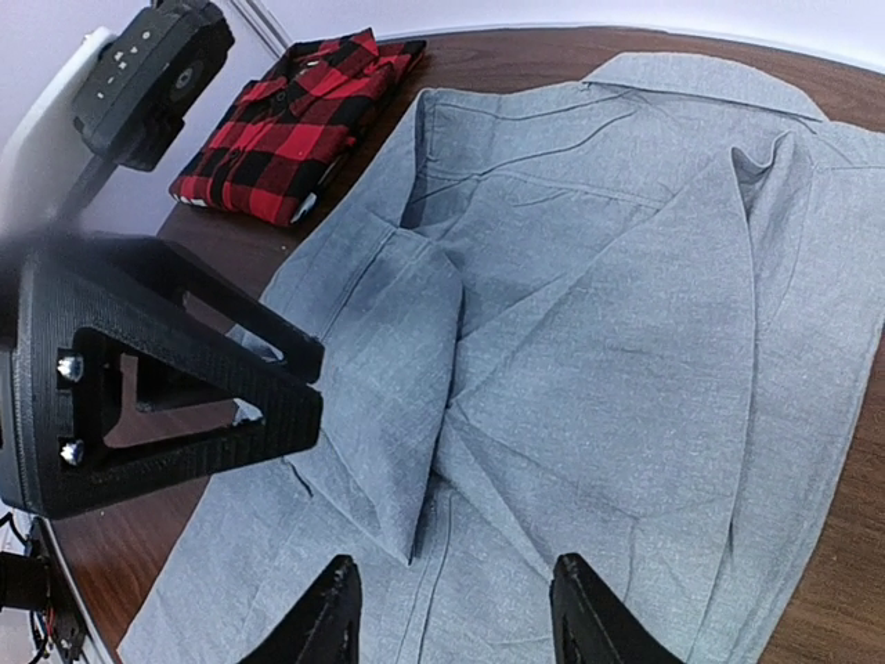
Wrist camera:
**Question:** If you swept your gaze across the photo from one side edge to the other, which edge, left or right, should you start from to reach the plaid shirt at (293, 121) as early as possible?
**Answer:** left

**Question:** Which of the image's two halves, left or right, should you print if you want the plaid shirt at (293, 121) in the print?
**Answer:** left

